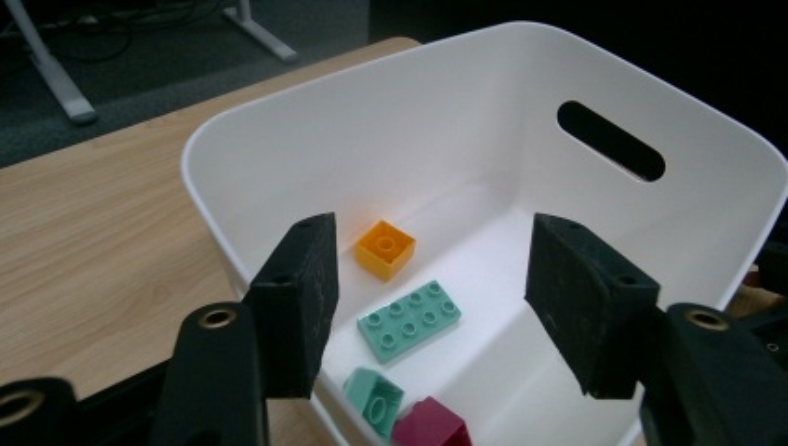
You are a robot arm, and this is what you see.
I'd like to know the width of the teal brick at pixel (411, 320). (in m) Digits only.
0.03
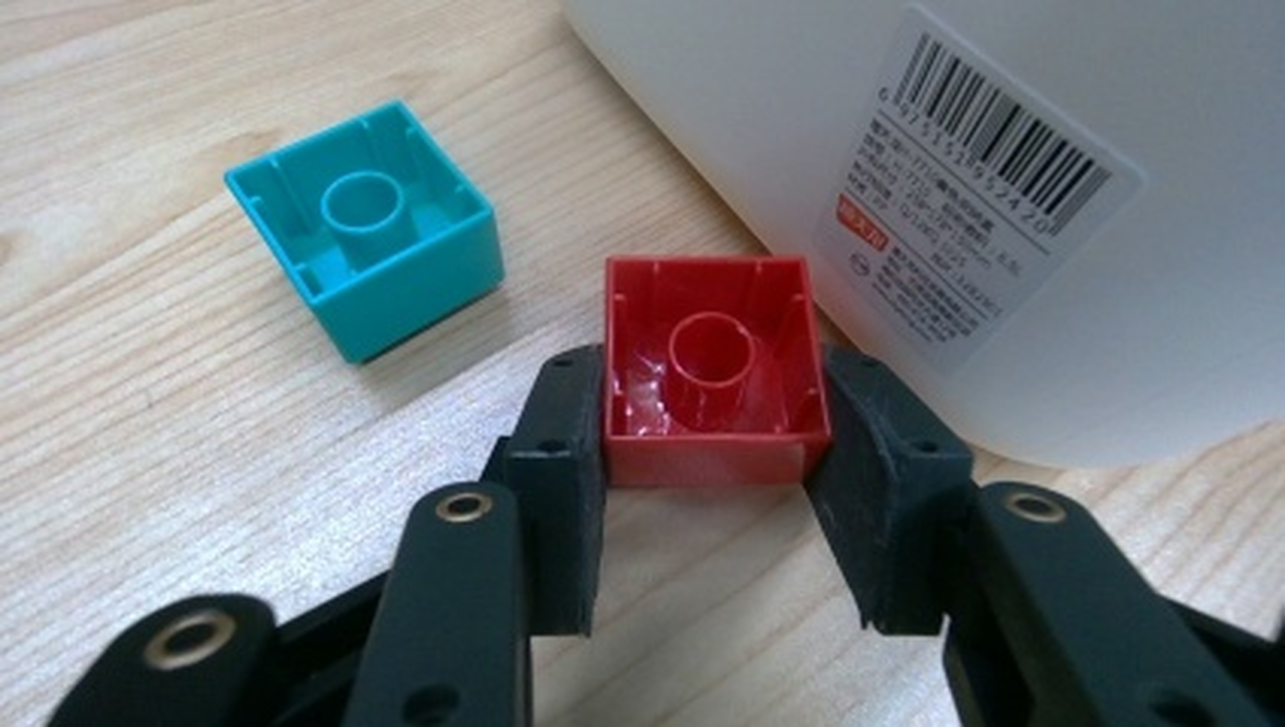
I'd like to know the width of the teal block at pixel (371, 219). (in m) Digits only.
0.03
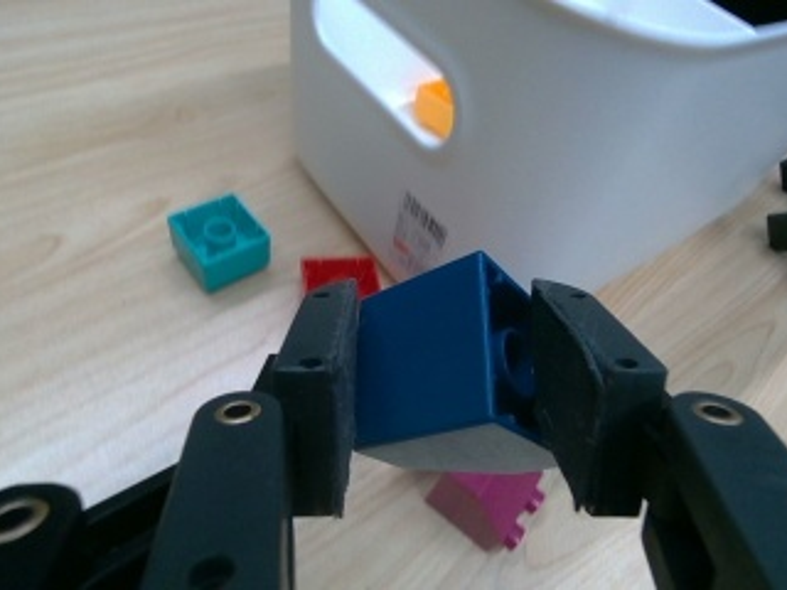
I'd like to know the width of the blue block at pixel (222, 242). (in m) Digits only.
0.04
